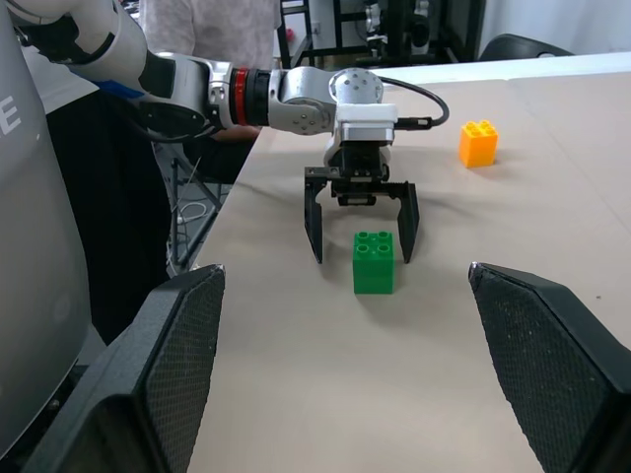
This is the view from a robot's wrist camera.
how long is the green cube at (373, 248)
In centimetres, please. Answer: About 4.6 cm.
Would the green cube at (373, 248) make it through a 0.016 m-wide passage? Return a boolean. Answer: false
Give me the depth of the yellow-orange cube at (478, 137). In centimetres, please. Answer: Approximately 40.9 cm.
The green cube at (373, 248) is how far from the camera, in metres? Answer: It's 0.288 m away.
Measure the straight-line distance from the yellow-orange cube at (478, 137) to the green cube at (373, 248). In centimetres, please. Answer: 21.1 cm or so.
